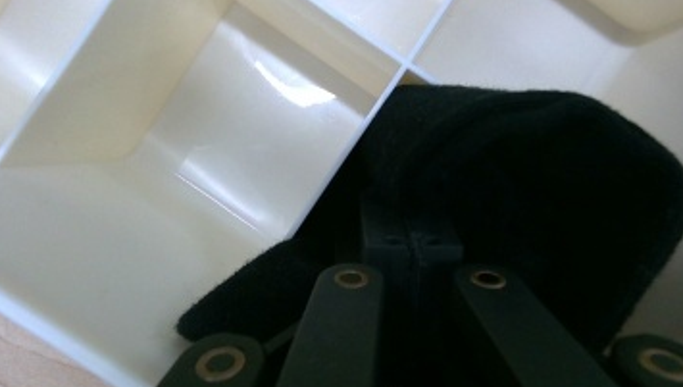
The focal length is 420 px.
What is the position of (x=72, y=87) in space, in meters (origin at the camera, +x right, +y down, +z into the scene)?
(-0.059, -0.023, 0.092)

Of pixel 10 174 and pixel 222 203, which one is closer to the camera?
pixel 10 174

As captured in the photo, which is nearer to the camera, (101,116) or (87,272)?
(87,272)

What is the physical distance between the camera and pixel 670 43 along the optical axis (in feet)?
0.38

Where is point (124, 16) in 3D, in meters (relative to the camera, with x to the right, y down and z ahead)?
(-0.048, -0.039, 0.092)

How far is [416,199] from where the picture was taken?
0.294 feet

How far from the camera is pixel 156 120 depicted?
0.436ft

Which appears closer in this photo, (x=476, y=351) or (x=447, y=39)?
(x=476, y=351)

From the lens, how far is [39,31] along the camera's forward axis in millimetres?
132

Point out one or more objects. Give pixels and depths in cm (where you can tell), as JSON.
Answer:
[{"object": "black cloth", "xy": [537, 193]}, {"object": "tray", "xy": [189, 99], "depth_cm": 13.2}]

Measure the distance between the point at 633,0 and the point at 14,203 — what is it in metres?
0.16

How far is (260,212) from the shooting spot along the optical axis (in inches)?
5.28

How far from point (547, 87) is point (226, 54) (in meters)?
0.10

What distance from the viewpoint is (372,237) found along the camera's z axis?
3.16 inches

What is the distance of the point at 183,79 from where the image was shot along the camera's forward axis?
13.2 cm

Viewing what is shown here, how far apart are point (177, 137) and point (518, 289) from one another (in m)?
0.11

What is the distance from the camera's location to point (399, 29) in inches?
5.10
